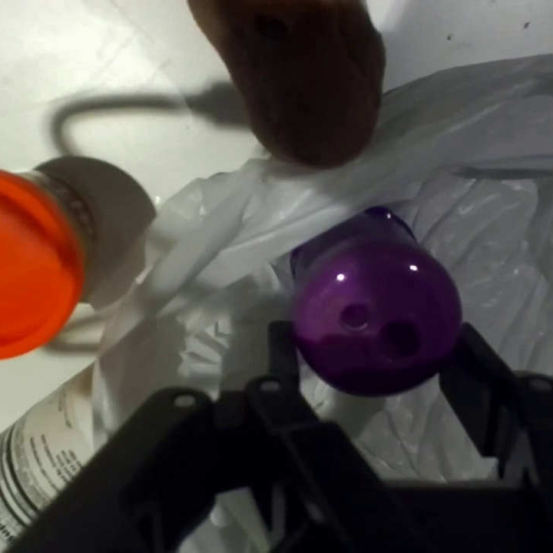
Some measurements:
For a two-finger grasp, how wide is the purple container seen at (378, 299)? 4.4 cm
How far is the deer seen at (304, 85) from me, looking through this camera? 13.9 cm
